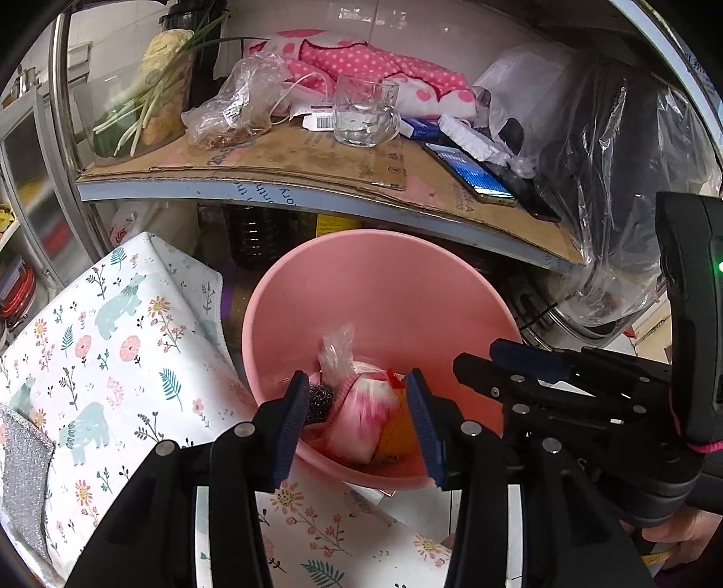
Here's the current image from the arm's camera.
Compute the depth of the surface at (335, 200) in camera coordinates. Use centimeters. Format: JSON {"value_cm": 29.1}
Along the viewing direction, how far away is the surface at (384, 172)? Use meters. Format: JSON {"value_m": 0.289}
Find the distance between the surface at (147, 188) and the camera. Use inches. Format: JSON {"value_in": 10.7}
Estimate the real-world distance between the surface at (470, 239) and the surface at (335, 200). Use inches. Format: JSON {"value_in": 6.6}
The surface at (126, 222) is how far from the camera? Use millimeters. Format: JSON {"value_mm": 371}
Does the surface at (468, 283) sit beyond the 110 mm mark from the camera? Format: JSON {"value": true}
